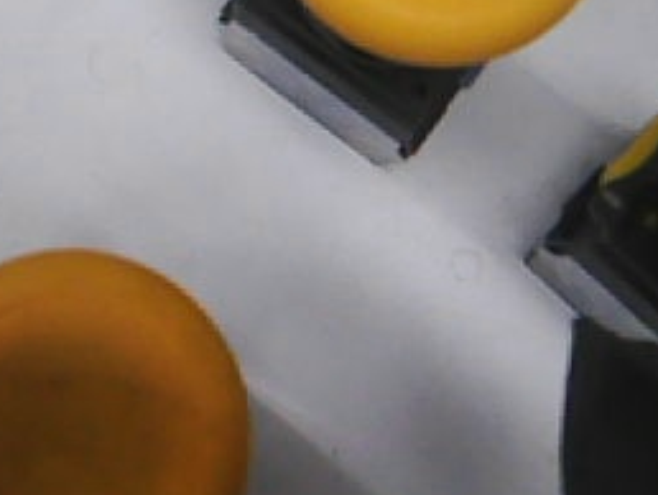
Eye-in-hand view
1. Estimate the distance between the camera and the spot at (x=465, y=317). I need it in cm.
21.0cm.
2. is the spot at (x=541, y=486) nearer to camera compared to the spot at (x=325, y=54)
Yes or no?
No.
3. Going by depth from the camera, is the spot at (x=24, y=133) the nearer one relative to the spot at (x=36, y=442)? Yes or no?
No.
